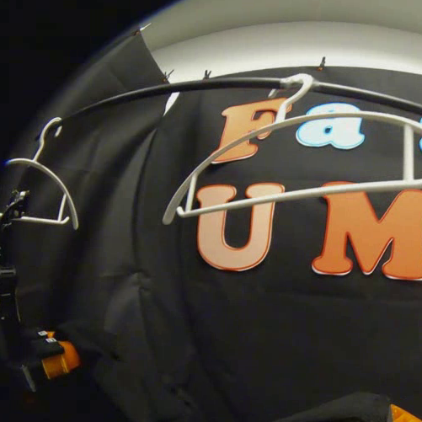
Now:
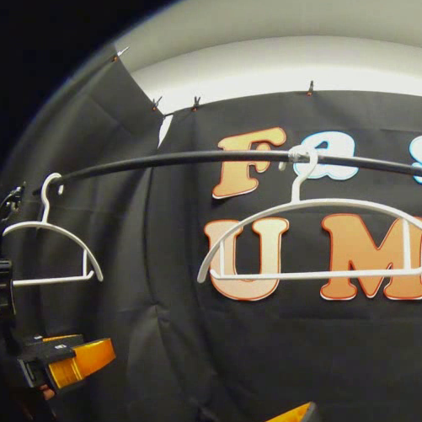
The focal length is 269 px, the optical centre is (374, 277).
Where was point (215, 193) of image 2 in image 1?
[212, 158]
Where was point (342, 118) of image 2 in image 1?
[352, 92]
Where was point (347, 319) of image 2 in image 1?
[340, 298]
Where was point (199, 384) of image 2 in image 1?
[177, 362]
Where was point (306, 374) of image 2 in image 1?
[290, 357]
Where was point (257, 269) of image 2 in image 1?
[246, 236]
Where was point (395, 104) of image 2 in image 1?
[408, 82]
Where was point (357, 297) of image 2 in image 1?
[352, 273]
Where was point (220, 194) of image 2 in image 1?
[217, 159]
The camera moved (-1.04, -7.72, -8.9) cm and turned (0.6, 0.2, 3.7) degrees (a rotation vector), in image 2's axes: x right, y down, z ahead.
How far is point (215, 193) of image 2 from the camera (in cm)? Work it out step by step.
Same point in image 1: (212, 158)
Lens distortion: too large to triangulate
Depth ≈ 85.7 cm
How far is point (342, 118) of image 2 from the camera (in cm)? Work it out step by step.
Same point in image 1: (352, 92)
Lens distortion: too large to triangulate
Depth ≈ 91.1 cm
